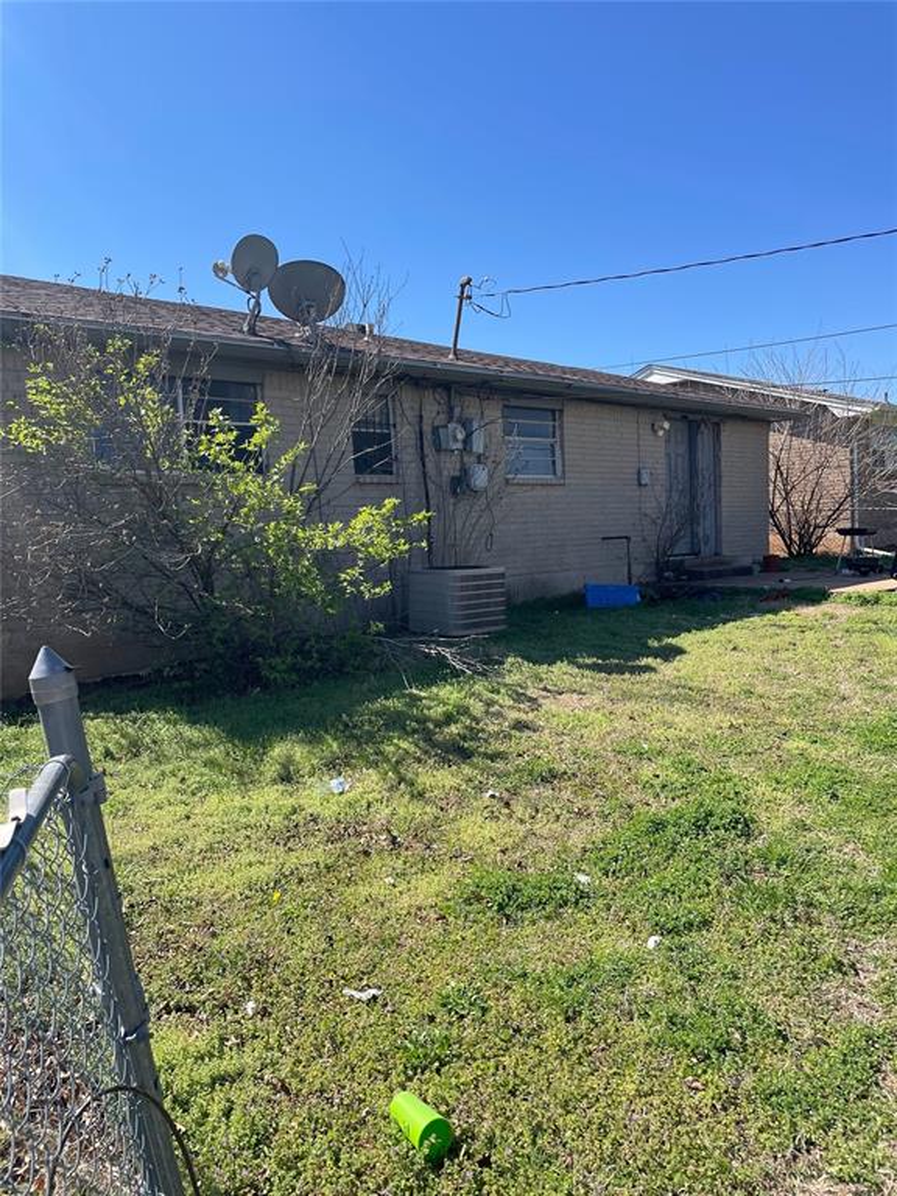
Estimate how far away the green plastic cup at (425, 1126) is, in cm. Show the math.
Edges: (391, 1101), (450, 1150)
Actual size ~ 19.4 cm
Apparent size = sqrt((450 - 391)**2 + (1150 - 1101)**2) = 77 px
Focal length ~ 740 px
Depth = focal length * actual size / apparent size = 740 * 19.4 / 77 = 186.4 cm
